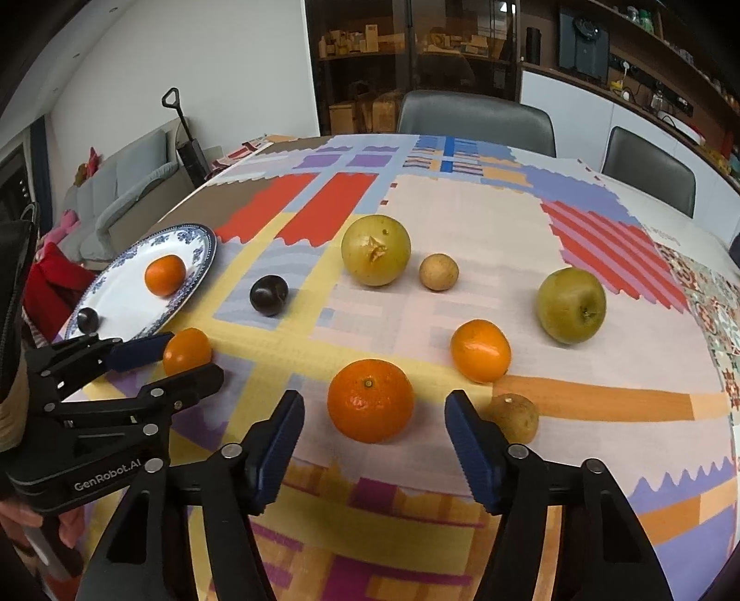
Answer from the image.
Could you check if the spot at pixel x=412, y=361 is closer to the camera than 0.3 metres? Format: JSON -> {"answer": true}
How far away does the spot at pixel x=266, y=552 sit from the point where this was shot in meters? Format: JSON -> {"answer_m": 0.093}
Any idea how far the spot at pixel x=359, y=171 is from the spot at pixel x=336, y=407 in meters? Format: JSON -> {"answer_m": 0.343}
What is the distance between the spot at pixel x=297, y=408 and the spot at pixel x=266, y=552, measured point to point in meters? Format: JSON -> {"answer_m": 0.079}
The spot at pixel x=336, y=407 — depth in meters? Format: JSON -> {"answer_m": 0.118}
